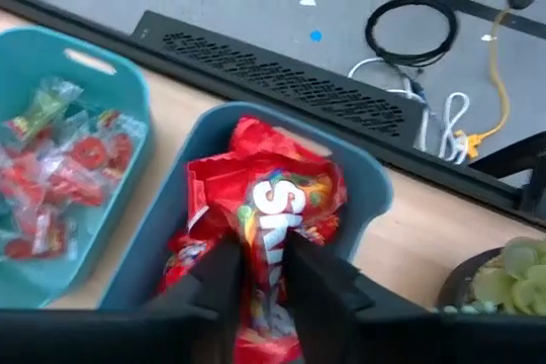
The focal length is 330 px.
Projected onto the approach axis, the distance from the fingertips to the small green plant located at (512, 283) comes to 8 centimeters.
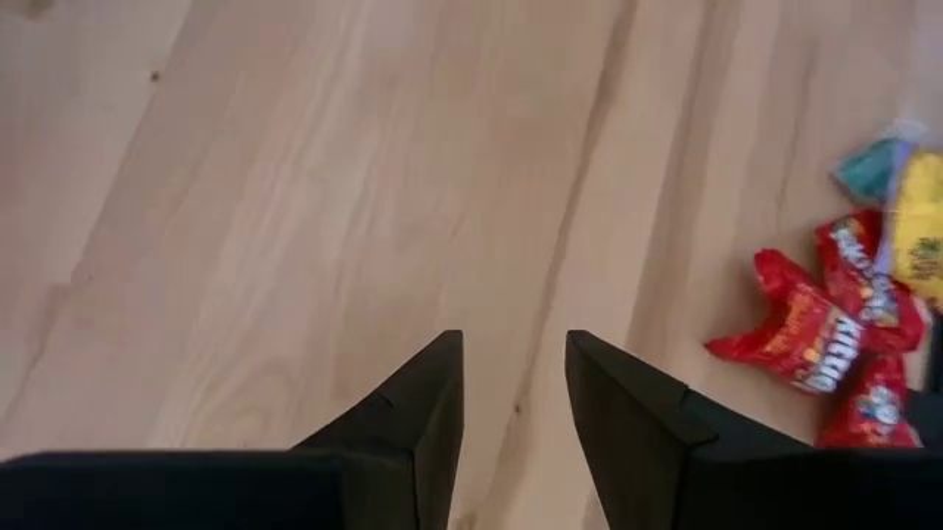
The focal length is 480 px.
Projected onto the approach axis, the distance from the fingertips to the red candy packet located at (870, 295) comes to 13 centimeters.
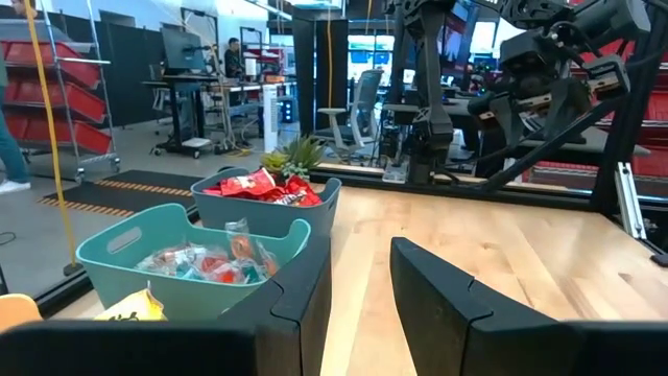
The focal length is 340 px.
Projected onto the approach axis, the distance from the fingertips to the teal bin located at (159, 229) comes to 27 centimeters.
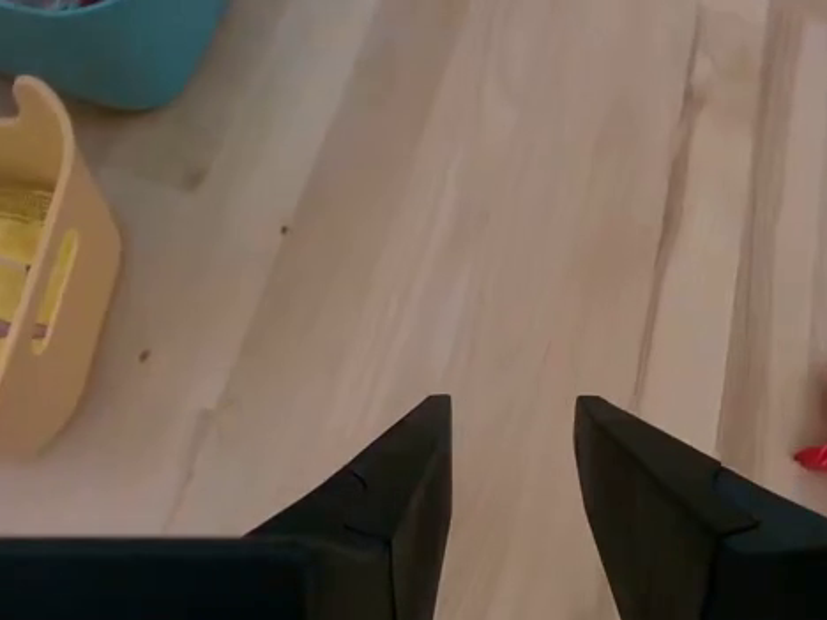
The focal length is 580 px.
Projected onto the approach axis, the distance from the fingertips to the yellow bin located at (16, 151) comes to 14 centimeters.
